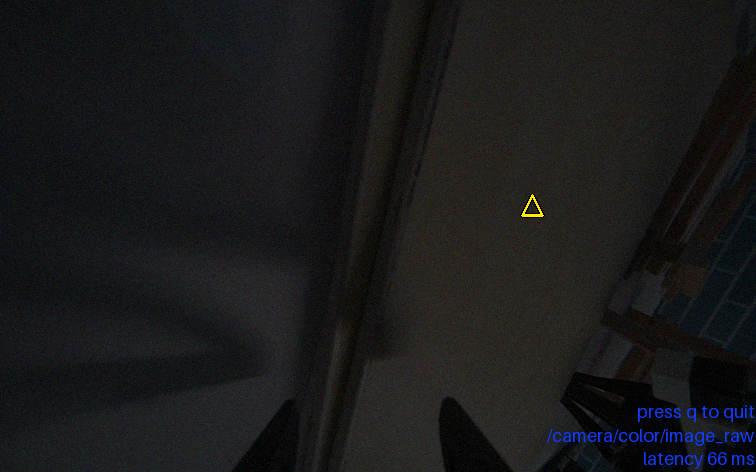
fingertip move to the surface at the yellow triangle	8 cm right, 5 cm up, 6 cm forward
